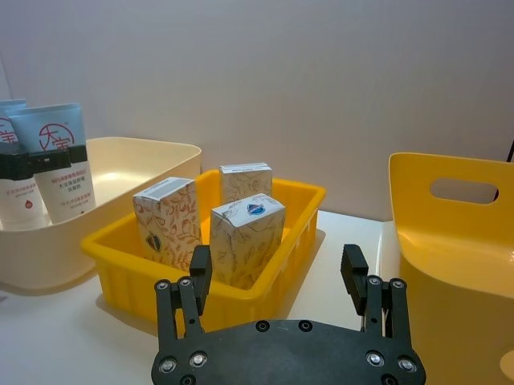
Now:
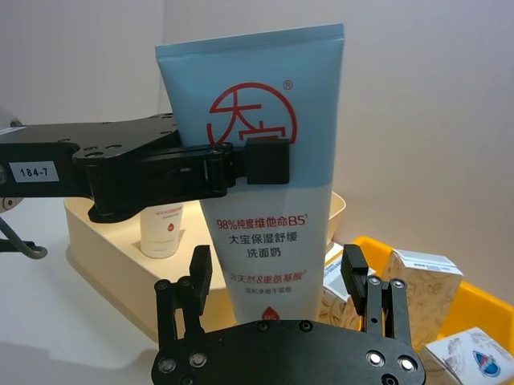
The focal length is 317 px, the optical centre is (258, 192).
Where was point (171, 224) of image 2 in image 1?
[28, 202]
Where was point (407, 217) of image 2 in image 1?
[252, 148]
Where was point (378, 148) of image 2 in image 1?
[214, 96]
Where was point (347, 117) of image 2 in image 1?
[182, 75]
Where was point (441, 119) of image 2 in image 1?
[249, 59]
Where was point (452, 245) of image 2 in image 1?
[288, 160]
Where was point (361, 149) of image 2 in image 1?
[201, 100]
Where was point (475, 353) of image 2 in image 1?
[249, 205]
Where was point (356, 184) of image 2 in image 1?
[207, 133]
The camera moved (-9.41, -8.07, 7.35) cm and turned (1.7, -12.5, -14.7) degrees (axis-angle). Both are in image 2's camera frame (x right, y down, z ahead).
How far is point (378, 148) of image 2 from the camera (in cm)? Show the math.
Match in image 1: (214, 96)
Lens distortion: small
Without the rotation = (214, 96) rotated by (-1.7, 12.5, 14.7) degrees = (307, 107)
Parallax in x = 307 - 378 = -71 px
Pixels from centre = 307 - 258 = 49 px
Depth = (focal length × move right - pixels from centre × move ahead) / parallax = (317 × (-9.41) - 49 × 7.35) / (-71) = (-2982.97 - 360.15) / (-71) = -3343.12 / (-71) = 47.1 cm
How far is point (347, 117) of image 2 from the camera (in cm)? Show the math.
Match in image 1: (182, 75)
Lens distortion: small
Without the rotation = (182, 75) rotated by (-1.7, 12.5, 14.7) degrees = (282, 81)
Parallax in x = 282 - 347 = -65 px
Pixels from centre = 282 - 258 = 24 px
Depth = (focal length × move right - pixels from centre × move ahead) / parallax = (317 × (-9.41) - 24 × 7.35) / (-65) = (-2982.97 - 176.4) / (-65) = -3159.37 / (-65) = 48.6 cm
